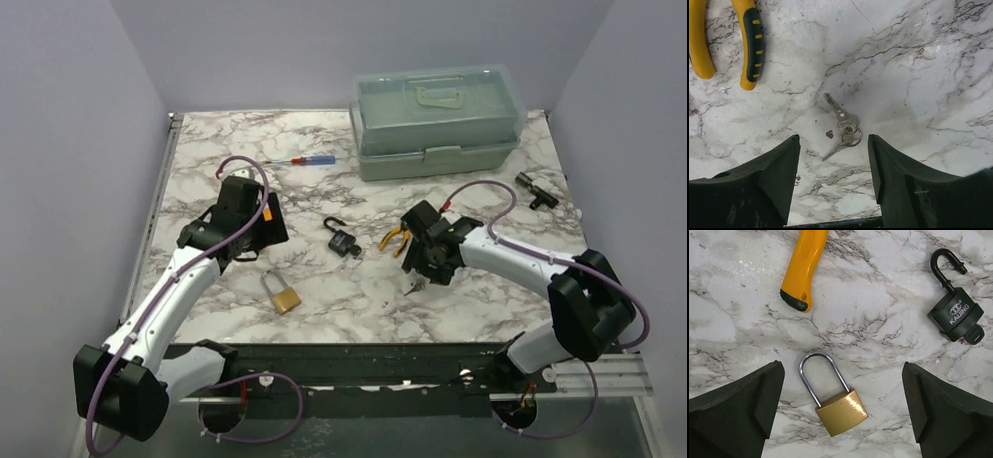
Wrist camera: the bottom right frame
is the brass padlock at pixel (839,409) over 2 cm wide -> Yes
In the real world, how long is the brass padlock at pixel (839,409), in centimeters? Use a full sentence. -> The estimated length of the brass padlock at pixel (839,409) is 11.3 cm.
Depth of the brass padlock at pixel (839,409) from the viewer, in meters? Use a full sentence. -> The brass padlock at pixel (839,409) is at a depth of 0.284 m.
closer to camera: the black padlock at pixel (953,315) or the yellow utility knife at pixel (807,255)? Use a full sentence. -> Of the black padlock at pixel (953,315) and the yellow utility knife at pixel (807,255), the shallower in depth is the yellow utility knife.
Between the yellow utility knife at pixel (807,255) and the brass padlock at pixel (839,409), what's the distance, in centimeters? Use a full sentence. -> Measured in 3D, the distance from the yellow utility knife at pixel (807,255) to the brass padlock at pixel (839,409) is 18.7 cm.
